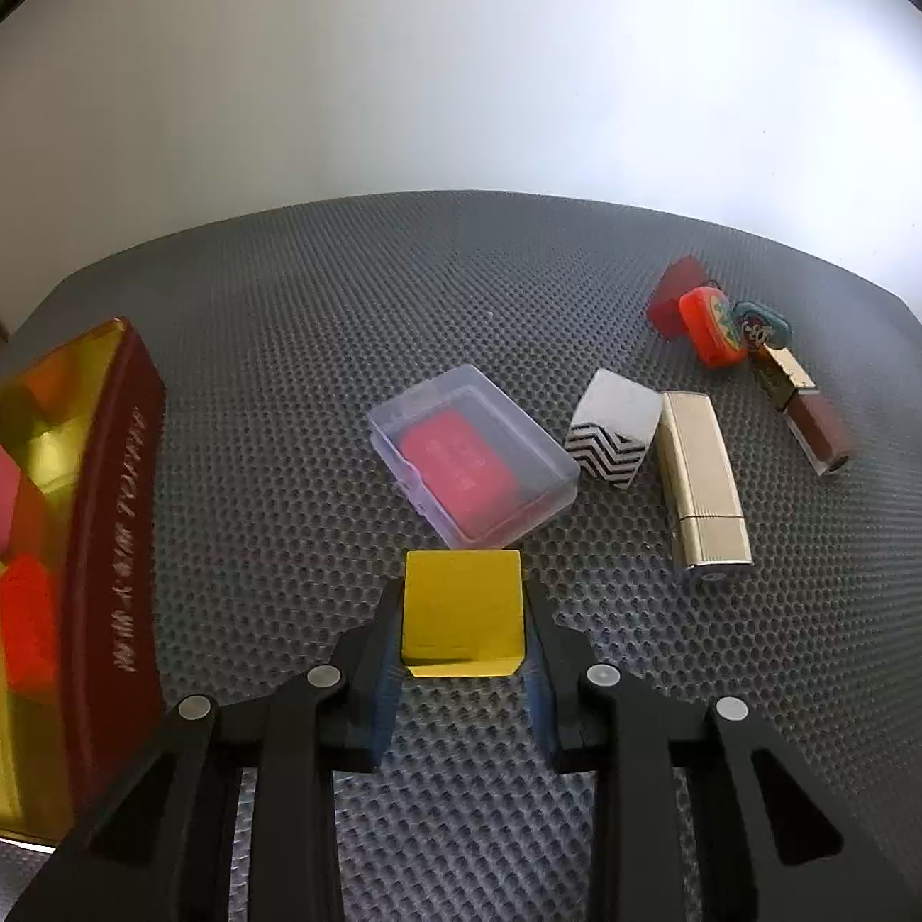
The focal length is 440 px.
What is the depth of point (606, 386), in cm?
15.8
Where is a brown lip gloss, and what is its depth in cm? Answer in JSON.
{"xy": [805, 405], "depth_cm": 17.2}
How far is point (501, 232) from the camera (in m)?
0.30
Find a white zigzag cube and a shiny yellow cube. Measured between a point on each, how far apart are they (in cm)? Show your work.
White zigzag cube: at (613, 426), depth ≈ 14.7 cm
Shiny yellow cube: at (462, 614), depth ≈ 9.8 cm
Difference across the image ≈ 7.2 cm
Depth difference = 14.7 − 9.8 = 4.9 cm
Straight-line distance = √(difference across the image² + depth difference²) = √(7.2² + 4.9²) = 8.7 cm
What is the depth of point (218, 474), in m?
0.17
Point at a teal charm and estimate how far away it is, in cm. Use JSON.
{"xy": [762, 327], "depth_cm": 19.9}
